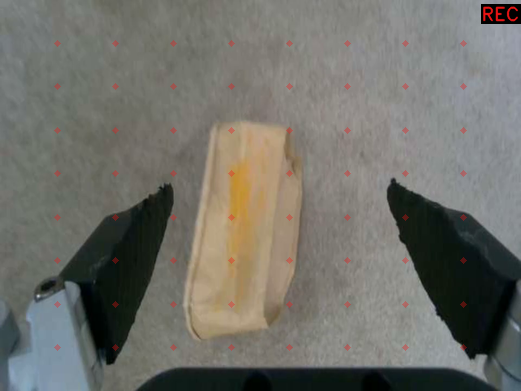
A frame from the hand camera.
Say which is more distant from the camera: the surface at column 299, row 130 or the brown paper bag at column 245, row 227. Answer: surface at column 299, row 130
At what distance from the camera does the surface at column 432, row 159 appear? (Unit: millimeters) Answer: 375
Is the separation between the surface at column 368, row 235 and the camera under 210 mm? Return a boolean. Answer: false
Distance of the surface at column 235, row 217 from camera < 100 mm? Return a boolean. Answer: false
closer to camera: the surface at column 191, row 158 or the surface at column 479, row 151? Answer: surface at column 191, row 158
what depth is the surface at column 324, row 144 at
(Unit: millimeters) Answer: 356
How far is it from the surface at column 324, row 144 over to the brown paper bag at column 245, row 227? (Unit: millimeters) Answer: 167
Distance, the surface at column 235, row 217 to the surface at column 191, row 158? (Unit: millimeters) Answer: 113
